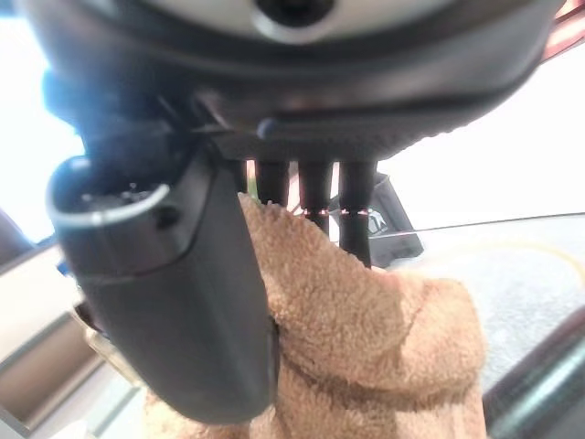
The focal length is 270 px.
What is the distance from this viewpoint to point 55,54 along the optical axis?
42mm

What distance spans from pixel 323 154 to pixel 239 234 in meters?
0.032

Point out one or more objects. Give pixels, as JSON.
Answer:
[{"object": "cloth", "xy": [366, 330]}]

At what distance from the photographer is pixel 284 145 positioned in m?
0.069

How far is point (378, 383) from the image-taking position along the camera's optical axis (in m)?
0.082

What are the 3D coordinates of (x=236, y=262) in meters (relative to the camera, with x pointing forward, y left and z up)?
(0.065, 0.013, -0.008)

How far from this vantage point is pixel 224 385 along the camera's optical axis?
6.8 centimetres

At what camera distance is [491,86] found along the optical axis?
0.053 m

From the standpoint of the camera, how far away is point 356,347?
80 millimetres

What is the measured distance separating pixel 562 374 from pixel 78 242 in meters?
0.219

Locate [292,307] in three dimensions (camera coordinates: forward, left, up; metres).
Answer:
(0.079, 0.000, -0.022)

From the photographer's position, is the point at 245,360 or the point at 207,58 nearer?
the point at 207,58

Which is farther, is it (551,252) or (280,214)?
(551,252)

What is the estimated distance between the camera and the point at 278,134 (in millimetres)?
58

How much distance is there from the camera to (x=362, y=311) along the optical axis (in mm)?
81

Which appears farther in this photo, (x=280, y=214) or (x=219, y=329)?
(x=280, y=214)

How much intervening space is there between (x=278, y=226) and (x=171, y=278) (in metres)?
0.040
